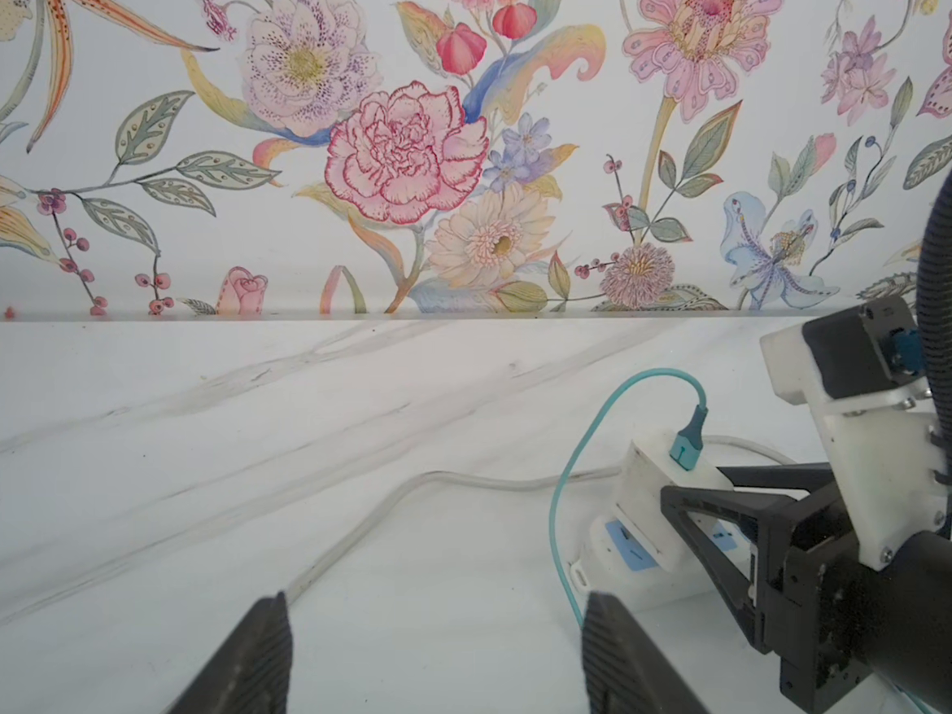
**Question:** how far left or right do the fingers have to go to be in line with the white adapter near (635, 562)
**Answer:** right 12.0 centimetres

**Question:** What distance along the pointing axis separates the jaws from the white adapter near (635, 562)?
**Answer:** 17.5 centimetres

